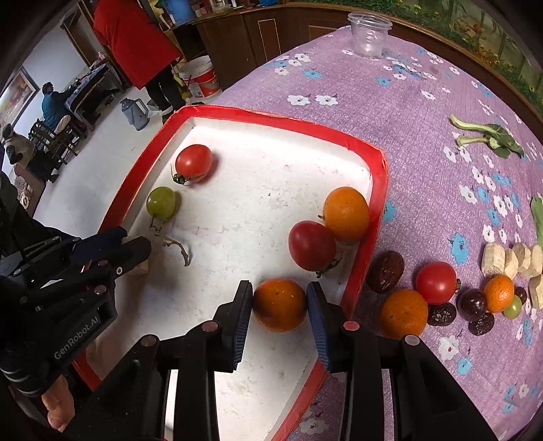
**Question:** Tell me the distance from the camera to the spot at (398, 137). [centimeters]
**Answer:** 17.7 cm or so.

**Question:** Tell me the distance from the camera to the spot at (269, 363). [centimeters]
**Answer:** Roughly 12.4 cm from the viewpoint.

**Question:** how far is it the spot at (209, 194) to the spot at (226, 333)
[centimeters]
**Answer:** I get 12.4 cm.

